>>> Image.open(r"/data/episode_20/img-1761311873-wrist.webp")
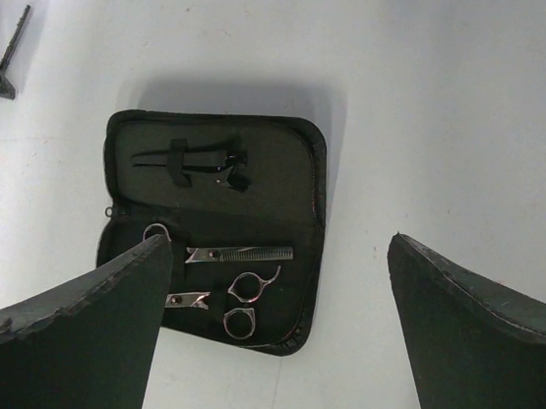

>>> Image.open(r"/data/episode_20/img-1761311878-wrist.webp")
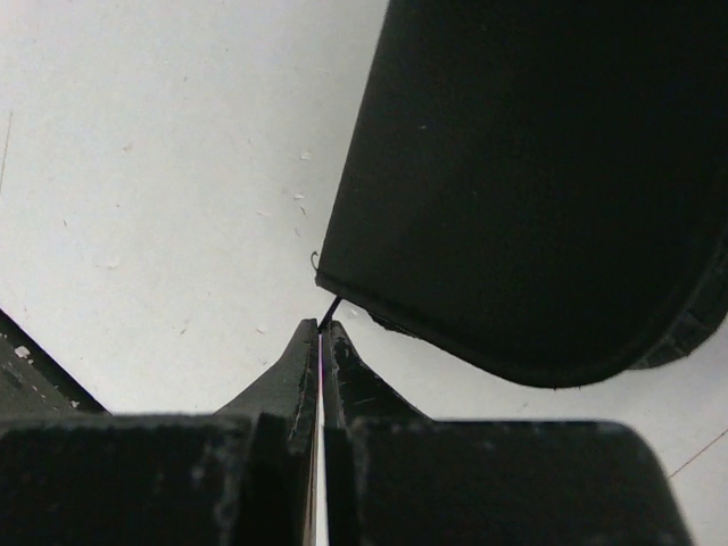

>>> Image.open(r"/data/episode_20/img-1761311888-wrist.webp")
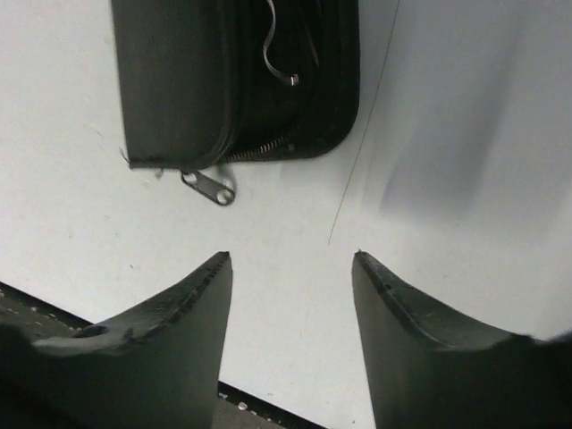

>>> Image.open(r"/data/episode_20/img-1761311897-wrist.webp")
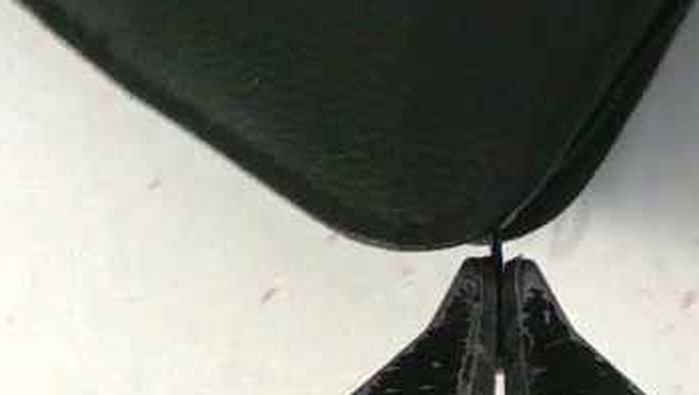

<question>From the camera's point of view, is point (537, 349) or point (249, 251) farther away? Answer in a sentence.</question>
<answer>The more distant is point (249, 251).</answer>
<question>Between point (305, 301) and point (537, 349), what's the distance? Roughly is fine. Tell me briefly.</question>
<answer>Best guess: 9 centimetres.</answer>
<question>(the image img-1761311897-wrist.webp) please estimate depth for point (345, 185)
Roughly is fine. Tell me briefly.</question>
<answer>Looks like 15 centimetres.</answer>
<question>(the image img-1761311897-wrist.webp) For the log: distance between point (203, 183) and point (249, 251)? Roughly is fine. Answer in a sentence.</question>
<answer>They're about 2 centimetres apart.</answer>
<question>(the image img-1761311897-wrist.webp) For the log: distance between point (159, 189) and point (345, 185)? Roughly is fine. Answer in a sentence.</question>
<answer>My estimate is 7 centimetres.</answer>
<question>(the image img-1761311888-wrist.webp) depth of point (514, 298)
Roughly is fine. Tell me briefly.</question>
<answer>Depth: 15 centimetres.</answer>
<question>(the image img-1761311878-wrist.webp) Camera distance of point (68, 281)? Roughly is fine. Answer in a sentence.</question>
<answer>Its depth is about 19 centimetres.</answer>
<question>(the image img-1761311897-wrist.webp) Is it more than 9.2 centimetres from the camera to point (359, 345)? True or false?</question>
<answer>true</answer>
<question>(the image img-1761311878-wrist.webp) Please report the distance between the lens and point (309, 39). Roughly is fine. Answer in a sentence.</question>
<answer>I'd say 16 centimetres.</answer>
